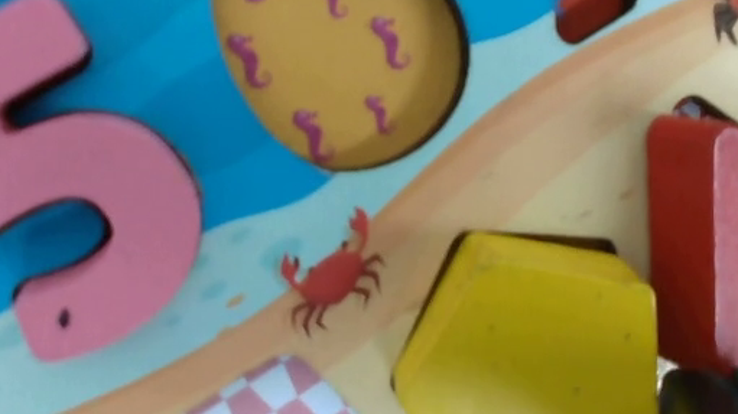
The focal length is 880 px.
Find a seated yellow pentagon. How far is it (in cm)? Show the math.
Pixel: (533, 358)
Edges: (394, 366), (656, 366)
Size in pixels = 656 - 394 = 262 px
Physical size ≈ 3.3 cm
Depth = focal length * physical size / size in pixels = 880 * 3.3 / 262 = 11.1 cm
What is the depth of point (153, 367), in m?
0.111
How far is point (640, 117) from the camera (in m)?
0.121
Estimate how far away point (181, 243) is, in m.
0.103
